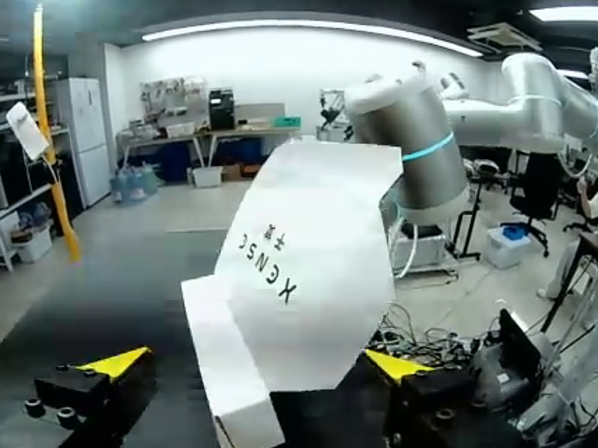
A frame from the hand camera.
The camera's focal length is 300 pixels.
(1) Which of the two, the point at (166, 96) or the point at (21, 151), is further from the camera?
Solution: The point at (166, 96)
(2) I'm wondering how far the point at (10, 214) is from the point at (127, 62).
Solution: 346 cm
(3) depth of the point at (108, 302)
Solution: 49 cm
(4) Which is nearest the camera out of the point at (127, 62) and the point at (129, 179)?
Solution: The point at (129, 179)
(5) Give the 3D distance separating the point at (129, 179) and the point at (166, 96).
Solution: 185 cm
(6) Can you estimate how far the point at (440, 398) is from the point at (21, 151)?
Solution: 368 cm
